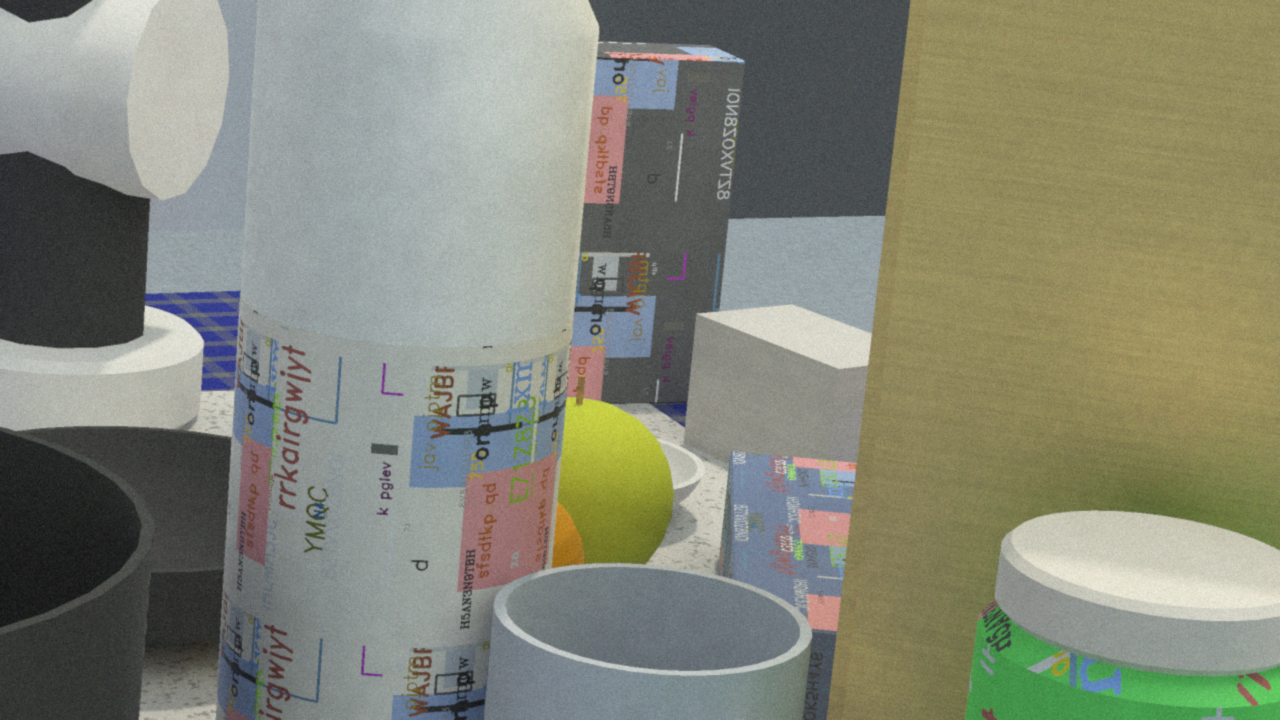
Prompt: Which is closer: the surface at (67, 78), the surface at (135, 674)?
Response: the surface at (135, 674)

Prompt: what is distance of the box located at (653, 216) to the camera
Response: ~48.7 inches

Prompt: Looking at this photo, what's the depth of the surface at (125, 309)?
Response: ~44.9 inches

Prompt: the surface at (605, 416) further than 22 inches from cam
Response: yes

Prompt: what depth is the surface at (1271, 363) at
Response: ~26.5 inches

